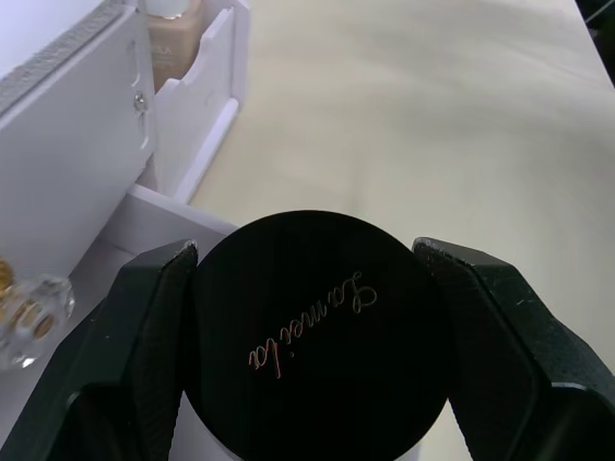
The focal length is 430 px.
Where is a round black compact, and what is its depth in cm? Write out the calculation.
Pixel: (317, 373)
Edge pixels: (189, 346), (450, 346)
Size in the image = 450 - 189 = 261 px
Physical size: about 4.7 cm
Depth = focal length * physical size / size in the image = 430 * 4.7 / 261 = 7.7 cm
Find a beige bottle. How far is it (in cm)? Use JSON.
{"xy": [176, 13], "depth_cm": 19.1}
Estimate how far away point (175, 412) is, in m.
0.08
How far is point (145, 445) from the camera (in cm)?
6.1
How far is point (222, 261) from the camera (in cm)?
8.6
